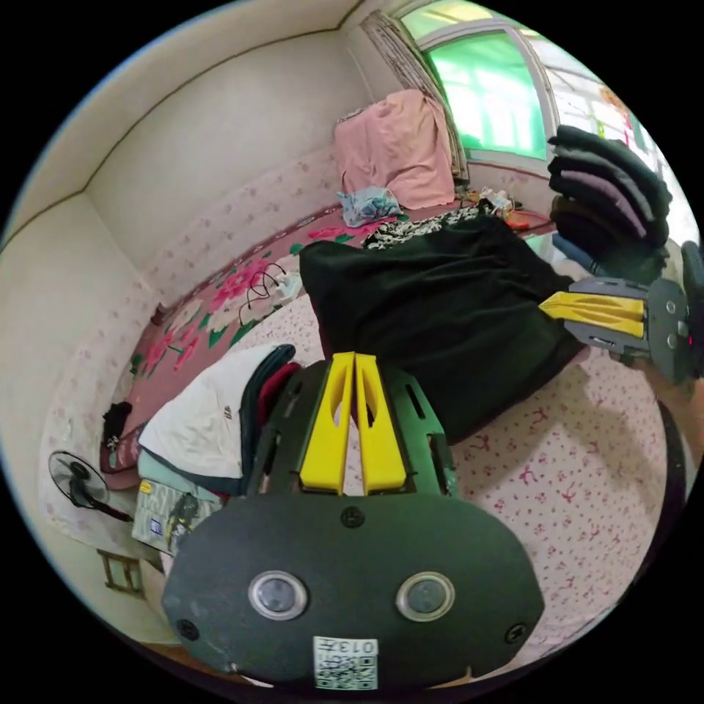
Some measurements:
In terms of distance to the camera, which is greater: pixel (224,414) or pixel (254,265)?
Pixel (254,265), I'd say.
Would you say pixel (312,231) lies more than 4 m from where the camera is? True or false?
False.
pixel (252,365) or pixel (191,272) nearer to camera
pixel (252,365)
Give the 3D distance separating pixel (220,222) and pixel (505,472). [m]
About 2.77 m.
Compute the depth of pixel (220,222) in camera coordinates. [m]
It's roughly 1.68 m from the lens.
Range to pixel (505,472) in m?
That's 0.26 m.
